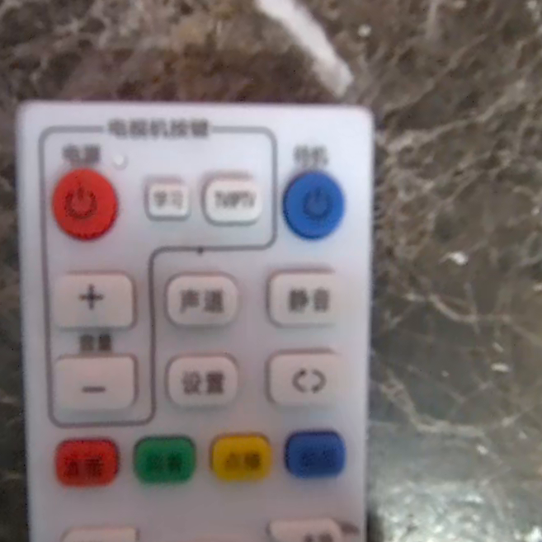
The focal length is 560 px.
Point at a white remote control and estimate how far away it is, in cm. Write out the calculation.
Position in the image: (194, 216)
Edges: (26, 463), (365, 463)
Apparent span = 365 - 26 = 339 px
Real span ≈ 4.8 cm
Depth = focal length * real span / apparent span = 560 * 4.8 / 339 = 7.9 cm
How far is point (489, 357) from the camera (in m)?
0.10
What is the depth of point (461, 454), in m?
0.10
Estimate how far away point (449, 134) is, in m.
0.09
